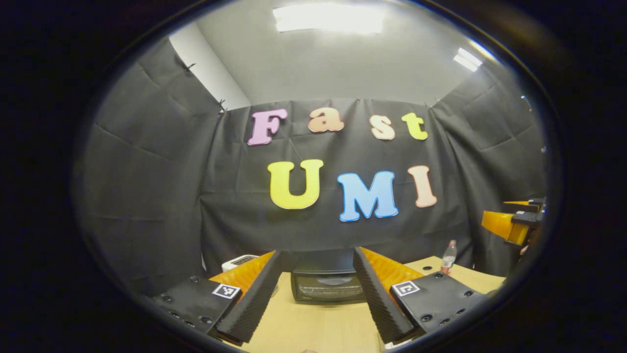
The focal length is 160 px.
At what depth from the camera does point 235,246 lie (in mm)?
849

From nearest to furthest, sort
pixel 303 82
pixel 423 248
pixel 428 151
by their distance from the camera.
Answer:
pixel 423 248, pixel 428 151, pixel 303 82

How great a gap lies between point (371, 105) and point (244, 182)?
1.294 m

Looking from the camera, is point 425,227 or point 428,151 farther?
point 428,151

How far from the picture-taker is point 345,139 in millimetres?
1087

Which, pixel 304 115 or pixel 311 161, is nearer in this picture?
pixel 311 161

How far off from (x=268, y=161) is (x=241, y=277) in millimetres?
1024

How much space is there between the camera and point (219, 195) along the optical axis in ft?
2.987

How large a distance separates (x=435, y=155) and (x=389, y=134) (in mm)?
441

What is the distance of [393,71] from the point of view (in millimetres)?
1587

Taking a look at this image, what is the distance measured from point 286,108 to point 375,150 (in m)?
0.877

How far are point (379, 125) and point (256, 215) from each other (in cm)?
118.5

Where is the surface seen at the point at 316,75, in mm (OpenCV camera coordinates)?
(32, -1840, 1963)

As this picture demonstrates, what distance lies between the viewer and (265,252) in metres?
0.841

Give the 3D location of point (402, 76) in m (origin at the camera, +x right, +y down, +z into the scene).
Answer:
(1.371, -1.791, 1.617)

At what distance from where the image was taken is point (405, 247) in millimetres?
761

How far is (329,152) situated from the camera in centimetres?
105.2

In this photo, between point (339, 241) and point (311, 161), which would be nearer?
point (339, 241)

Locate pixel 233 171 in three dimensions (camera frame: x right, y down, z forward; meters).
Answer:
(-0.575, -0.057, 1.011)

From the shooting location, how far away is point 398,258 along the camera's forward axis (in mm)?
742

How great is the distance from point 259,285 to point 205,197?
1.061m

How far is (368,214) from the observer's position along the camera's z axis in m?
0.878

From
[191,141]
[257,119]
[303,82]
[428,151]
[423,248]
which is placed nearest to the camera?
[423,248]
